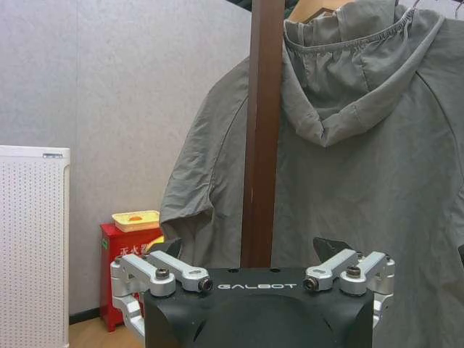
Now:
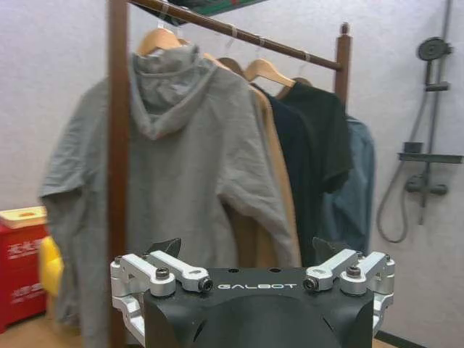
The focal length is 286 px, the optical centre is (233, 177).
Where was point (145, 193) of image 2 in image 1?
[293, 222]
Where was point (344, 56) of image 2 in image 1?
out of view
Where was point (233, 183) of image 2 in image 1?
out of view
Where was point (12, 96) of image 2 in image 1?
[127, 104]
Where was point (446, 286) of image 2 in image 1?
out of view
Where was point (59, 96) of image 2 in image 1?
[166, 103]
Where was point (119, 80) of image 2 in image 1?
[269, 60]
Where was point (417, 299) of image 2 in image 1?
out of view
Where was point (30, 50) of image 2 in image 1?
[143, 59]
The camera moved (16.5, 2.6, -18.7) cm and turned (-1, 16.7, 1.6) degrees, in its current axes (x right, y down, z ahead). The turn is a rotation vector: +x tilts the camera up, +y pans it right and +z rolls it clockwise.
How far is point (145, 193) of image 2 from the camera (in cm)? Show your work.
Match in image 1: (293, 222)
Lens distortion: small
Without the rotation = (293, 222) rotated by (1, -16.7, -1.6) degrees = (210, 216)
Disparity in x = 210 - 145 = 65 px
Pixels from centre = 210 - 233 = -23 px
Depth = (focal length · move right - pixels from centre · move ahead) / disparity = (286 · 16.5 - (-23) · (-18.7)) / 65 = (4719 - 430.1) / 65 = 4288.9 / 65 = 66.0 cm
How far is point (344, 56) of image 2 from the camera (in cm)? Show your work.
Match in image 1: out of view, so can't triangulate
Depth by eye ≈ 97.6 cm
